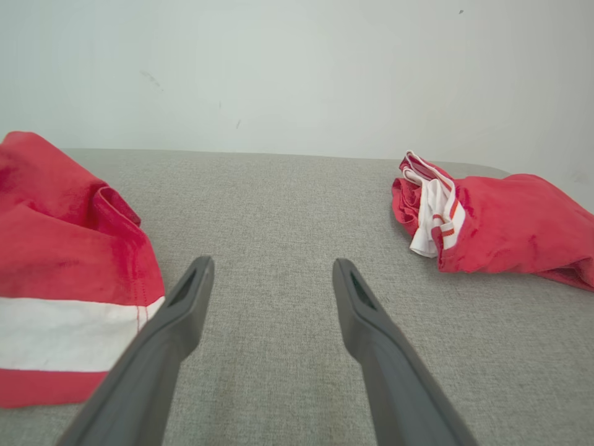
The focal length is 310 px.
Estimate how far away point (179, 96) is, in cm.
59.9
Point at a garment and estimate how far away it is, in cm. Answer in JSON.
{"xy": [22, 288], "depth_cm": 16.2}
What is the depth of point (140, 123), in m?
0.63
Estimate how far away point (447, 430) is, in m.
0.05
